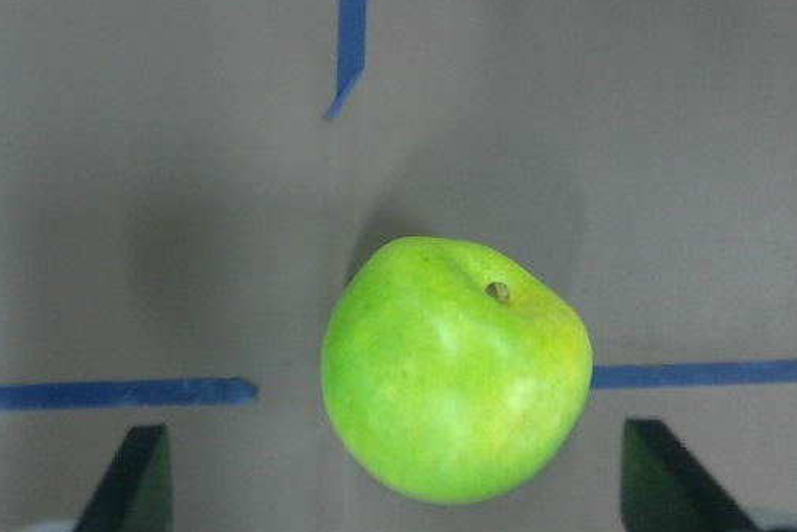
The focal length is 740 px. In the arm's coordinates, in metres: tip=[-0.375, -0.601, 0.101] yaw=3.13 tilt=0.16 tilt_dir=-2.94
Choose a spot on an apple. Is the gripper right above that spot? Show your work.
Apple: pixel (459, 361)
Spot straight below the gripper: (347, 356)
Gap right in the picture ~ 0.028 m
Gap up in the picture ~ 0.002 m
Picture right, in the arm's axes = (cos(yaw), sin(yaw)) = (cos(3.13), sin(3.13)) = (-1.000, 0.012)
Picture up, in the arm's axes = (-sin(yaw), cos(yaw)) = (-0.012, -1.000)
Move = gap right * picture right + gap up * picture up = 0.028 * (-1.000, 0.012) + 0.002 * (-0.012, -1.000) = (-0.028, -0.002) m
Goal = tip + move = (-0.375, -0.601) + (-0.028, -0.002) = (-0.403, -0.603) m
Length of the move = sqrt((-0.028)**2 + (-0.002)**2) = 0.028 m
Lined up (within 0.02 m)? 0.028 >= 0.02, so no
